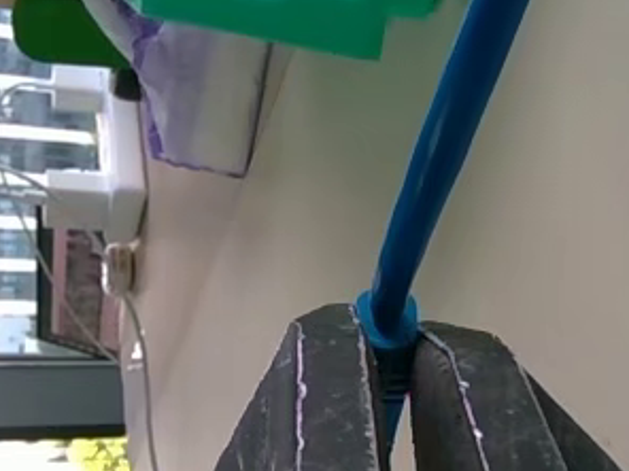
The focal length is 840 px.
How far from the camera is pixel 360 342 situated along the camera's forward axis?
0.091m

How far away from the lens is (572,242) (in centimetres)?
17.0

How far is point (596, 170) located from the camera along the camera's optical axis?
0.537ft

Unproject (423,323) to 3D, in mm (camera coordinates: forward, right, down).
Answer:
(111, 15, 12)

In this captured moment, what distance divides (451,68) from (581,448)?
0.136ft

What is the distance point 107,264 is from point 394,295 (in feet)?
1.985

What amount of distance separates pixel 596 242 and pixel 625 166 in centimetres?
1.6

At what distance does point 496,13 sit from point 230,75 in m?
0.283

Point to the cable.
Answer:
[474, 90]

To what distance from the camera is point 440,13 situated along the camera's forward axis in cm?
22.8

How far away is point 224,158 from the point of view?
0.385 metres

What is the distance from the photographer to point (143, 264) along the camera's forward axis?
26.19 inches

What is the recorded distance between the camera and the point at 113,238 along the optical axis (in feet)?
2.189

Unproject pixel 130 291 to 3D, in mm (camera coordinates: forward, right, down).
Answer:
(702, -153, 48)

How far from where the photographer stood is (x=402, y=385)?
11.0cm
